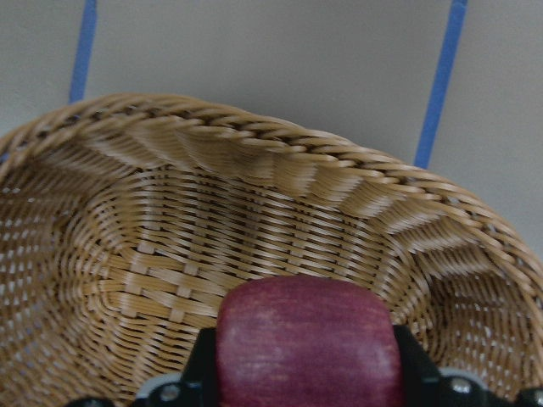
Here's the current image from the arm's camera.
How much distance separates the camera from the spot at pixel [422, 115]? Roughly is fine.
Depth: 0.26 metres.
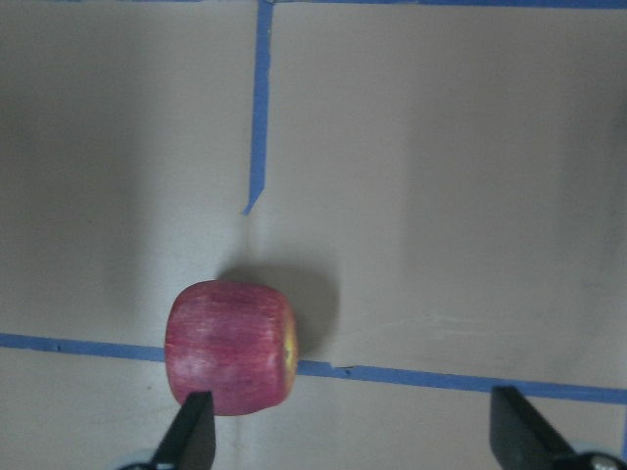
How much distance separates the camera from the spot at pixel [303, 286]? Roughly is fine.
Depth: 0.30 metres.
